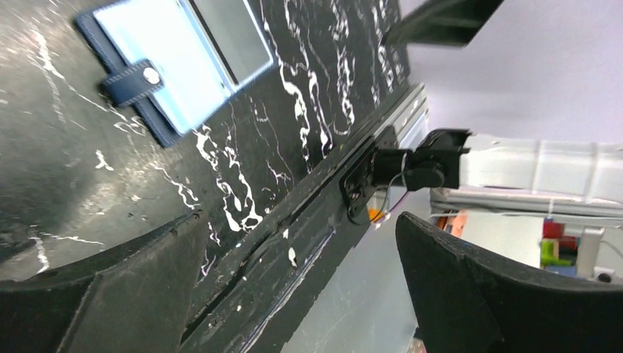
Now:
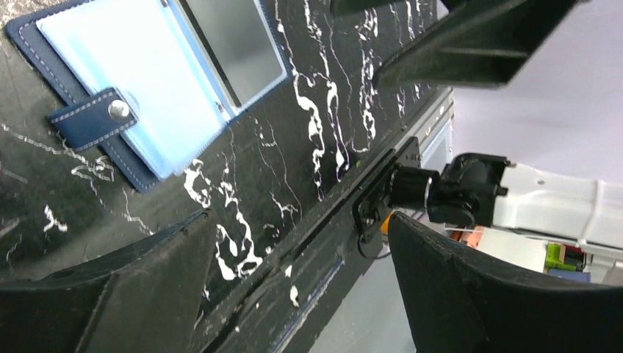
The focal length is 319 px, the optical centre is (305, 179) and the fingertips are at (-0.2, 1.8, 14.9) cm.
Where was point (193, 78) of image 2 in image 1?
[201, 59]
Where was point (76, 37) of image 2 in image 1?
[121, 26]
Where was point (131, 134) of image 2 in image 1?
[158, 97]
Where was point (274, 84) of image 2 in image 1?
[263, 69]
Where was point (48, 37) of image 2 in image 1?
[102, 24]
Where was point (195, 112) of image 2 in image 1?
[203, 85]
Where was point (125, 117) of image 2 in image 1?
[155, 81]
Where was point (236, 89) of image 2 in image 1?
[234, 70]
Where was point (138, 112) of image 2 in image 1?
[164, 78]
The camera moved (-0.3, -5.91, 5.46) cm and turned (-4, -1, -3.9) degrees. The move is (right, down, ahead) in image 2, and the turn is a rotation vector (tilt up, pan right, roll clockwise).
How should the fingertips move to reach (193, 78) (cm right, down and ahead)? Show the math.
Match in image 1: (201, 59)
Lens distortion: small
Without the rotation = (201, 59) rotated by (4, 1, 3.9) degrees = (213, 27)
Shift in y = 27 - 78 = -51 px
Pixels from centre = 27 - 179 = -152 px
Depth = (focal length * move down - pixels from centre * move ahead) / shift = (319 * (-5.91) - (-152) * 5.46) / (-51) = (-1885.29 - (-829.92)) / (-51) = -1055.37 / (-51) = 20.7 cm
Right of the camera = (x - centre x) * depth / focal length = (193 - 305) * 20.7 / 319 = -7.3 cm
Down from the camera = (y - centre y) * depth / focal length = (78 - 179) * 20.7 / 319 = -6.6 cm
Offset = (right, down, depth) - fingertips = (-7.3, -6.6, 20.7) - (-0.2, 1.8, 14.9) = (-7.1, -8.4, 5.8) cm
Between the fingers? no
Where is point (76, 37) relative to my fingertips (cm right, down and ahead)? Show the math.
Match in image 1: (121, 26)
Lens distortion: small
Without the rotation = (121, 26) rotated by (4, 1, 3.9) degrees = (133, -13)
Shift in x = 133 - 76 = 57 px
Pixels from centre = 133 - 305 = -172 px
Depth = (focal length * move right - pixels from centre * move ahead) / shift = (319 * (-0.3) - (-172) * 5.46) / 57 = (-95.7 - (-939.12)) / 57 = 843.42 / 57 = 14.8 cm
Right of the camera ~ -10.8 cm
Down from the camera ~ -6.7 cm
Offset = (right, down, depth) - fingertips = (-10.8, -6.7, 14.8) - (-0.2, 1.8, 14.9) = (-10.6, -8.5, -0.1) cm
Between the fingers? no
